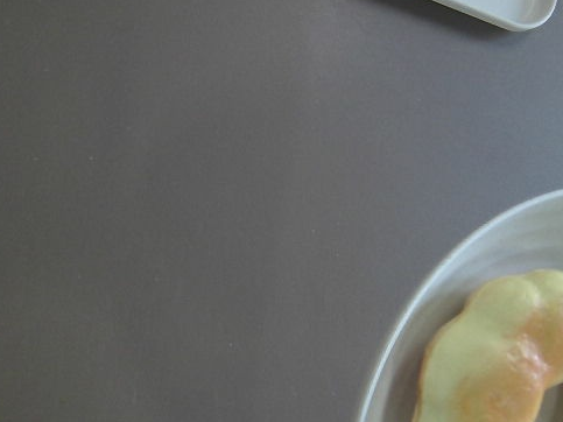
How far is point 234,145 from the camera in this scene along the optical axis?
30.0 centimetres

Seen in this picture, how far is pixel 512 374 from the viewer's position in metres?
0.15

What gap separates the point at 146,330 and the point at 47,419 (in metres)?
0.06

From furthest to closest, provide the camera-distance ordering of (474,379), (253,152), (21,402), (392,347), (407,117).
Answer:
(407,117)
(253,152)
(21,402)
(392,347)
(474,379)

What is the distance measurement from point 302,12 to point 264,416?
0.23m

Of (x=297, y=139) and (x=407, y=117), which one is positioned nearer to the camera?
(x=297, y=139)

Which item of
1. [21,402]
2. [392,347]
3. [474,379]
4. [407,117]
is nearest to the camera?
[474,379]

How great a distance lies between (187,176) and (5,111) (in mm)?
91

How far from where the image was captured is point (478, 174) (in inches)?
13.52

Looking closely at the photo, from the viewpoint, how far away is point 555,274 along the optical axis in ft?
0.55

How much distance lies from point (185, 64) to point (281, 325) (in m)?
0.15

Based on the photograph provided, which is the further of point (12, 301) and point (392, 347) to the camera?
point (12, 301)

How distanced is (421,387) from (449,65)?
9.68 inches

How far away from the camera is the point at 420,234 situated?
325mm

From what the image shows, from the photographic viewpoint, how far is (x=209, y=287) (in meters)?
0.29

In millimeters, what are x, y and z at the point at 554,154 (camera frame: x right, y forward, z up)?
(185, 363, 38)

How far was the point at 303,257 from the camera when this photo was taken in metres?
0.30

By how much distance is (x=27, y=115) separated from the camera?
0.27 meters

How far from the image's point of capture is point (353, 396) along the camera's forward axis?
0.985 feet

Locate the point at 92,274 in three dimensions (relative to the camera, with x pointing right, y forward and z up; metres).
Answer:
(-0.093, 0.270, -0.031)

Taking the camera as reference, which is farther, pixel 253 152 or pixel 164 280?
pixel 253 152

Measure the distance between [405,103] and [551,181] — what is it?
11.8cm

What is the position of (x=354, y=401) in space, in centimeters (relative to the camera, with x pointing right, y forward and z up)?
(4.1, 30.0, -10.7)
